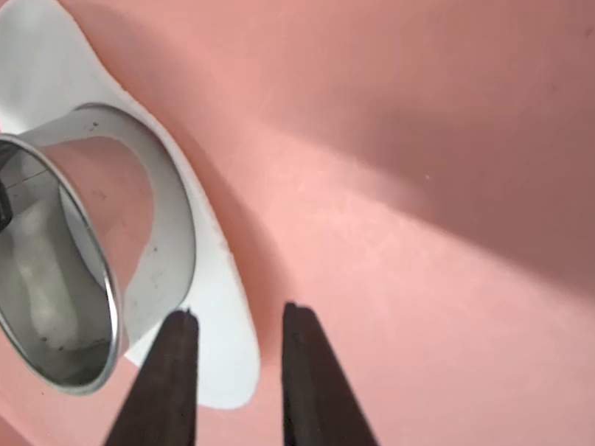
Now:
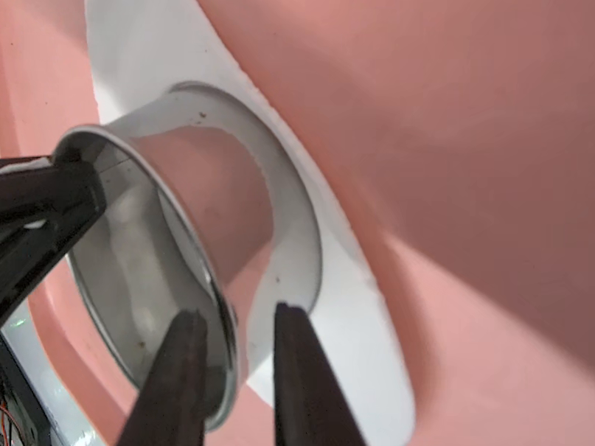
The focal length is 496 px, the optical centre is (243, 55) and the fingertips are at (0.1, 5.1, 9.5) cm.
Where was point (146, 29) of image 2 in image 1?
[45, 63]
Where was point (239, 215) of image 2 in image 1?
[127, 203]
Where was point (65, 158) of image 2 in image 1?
out of view
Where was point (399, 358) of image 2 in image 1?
[248, 319]
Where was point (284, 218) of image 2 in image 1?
[163, 201]
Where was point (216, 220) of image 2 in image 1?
[107, 206]
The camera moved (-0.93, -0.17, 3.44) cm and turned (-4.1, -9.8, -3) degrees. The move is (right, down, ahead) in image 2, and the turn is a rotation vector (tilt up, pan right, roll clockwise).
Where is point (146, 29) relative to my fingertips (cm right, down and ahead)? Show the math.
Same point in image 1: (45, 63)
Lens distortion: small
Without the rotation = (45, 63) rotated by (4.1, 9.8, 3) degrees = (138, 20)
Shift in y = 20 - 29 = -9 px, too small to triangulate
Estimated depth ≈ 15.5 cm
Right of the camera = (x - centre x) · depth / focal length = (146 - 243) · 15.5 / 496 = -3.0 cm
Down from the camera = (y - centre y) · depth / focal length = (29 - 55) · 15.5 / 496 = -0.8 cm
Offset = (right, down, depth) - fingertips = (-3.0, -0.8, 15.5) - (0.1, 5.1, 9.5) = (-3.1, -5.9, 6.0) cm
If I closed now, would that point be between the fingertips? no
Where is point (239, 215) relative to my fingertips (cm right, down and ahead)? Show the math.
Same point in image 1: (127, 203)
Lens distortion: small, but non-square pixels can throw off triangulation
Estimated depth ≈ 11.1 cm
Right of the camera ≈ -0.1 cm
Down from the camera ≈ 3.3 cm
Offset = (right, down, depth) - fingertips = (-0.1, 3.3, 11.1) - (0.1, 5.1, 9.5) = (-0.2, -1.8, 1.6) cm
If I closed now, would that point be between the fingertips? no
